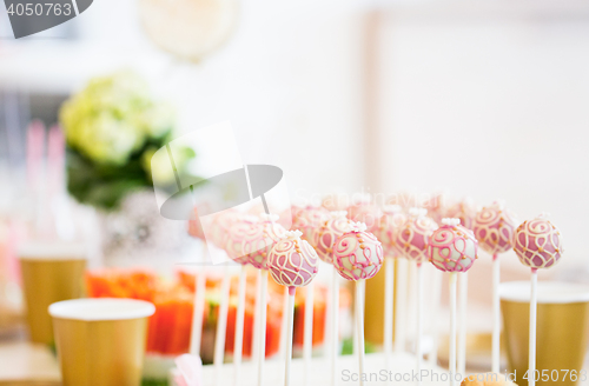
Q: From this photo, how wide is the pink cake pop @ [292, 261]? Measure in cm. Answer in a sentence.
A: The real-world width of the pink cake pop @ [292, 261] is close to 3.9 centimetres.
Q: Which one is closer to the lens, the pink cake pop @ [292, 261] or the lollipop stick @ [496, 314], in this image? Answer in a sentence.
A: Of the pink cake pop @ [292, 261] and the lollipop stick @ [496, 314], the camera is closer to the pink cake pop.
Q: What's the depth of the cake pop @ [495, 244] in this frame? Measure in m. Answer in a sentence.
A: Measured from the camera, the cake pop @ [495, 244] is 0.795 metres away.
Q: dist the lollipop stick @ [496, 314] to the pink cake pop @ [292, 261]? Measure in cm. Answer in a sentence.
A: The vector from the lollipop stick @ [496, 314] to the pink cake pop @ [292, 261] has a length of 21.4 centimetres.
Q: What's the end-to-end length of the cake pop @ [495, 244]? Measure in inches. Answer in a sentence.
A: The overall length of the cake pop @ [495, 244] works out to 5.8 inches.
